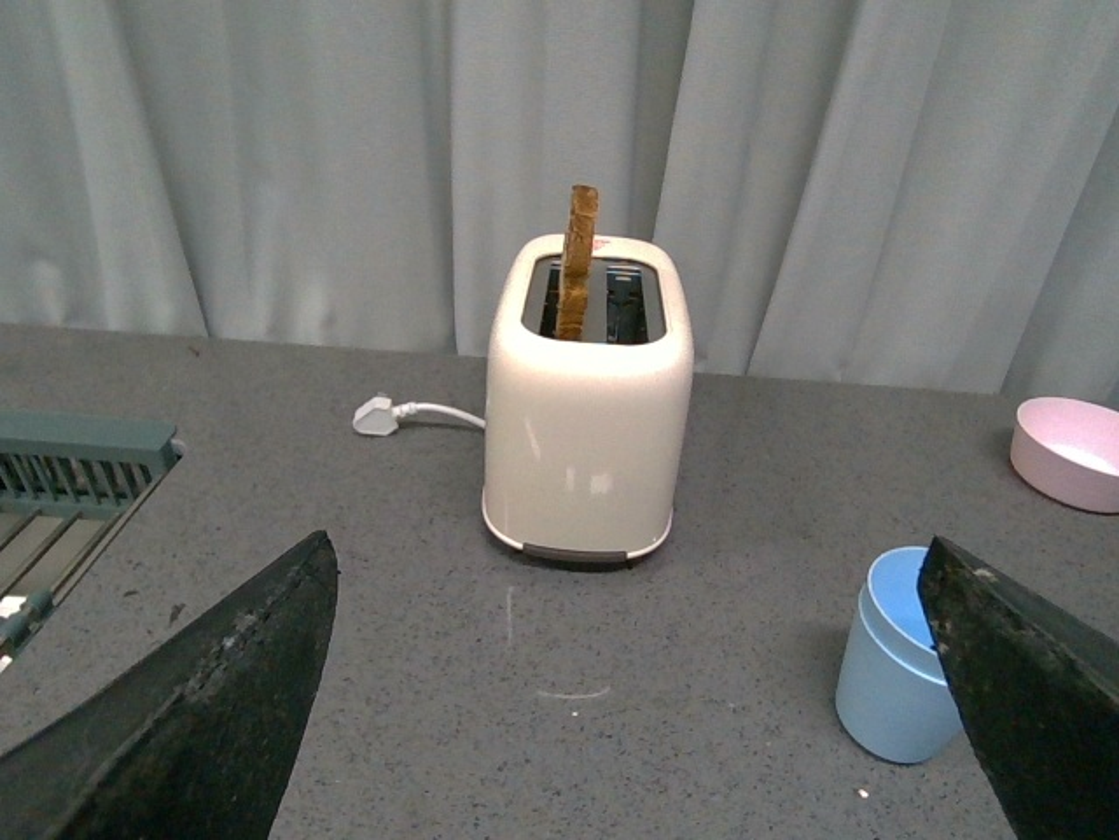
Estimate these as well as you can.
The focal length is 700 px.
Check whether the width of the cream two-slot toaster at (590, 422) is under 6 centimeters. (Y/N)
N.
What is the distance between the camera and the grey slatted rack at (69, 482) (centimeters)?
Approx. 61 centimeters.
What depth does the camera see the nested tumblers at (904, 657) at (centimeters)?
Approx. 34 centimeters.
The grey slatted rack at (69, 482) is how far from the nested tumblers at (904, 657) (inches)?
Approx. 26 inches.
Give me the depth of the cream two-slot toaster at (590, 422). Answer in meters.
Approx. 0.42 meters.
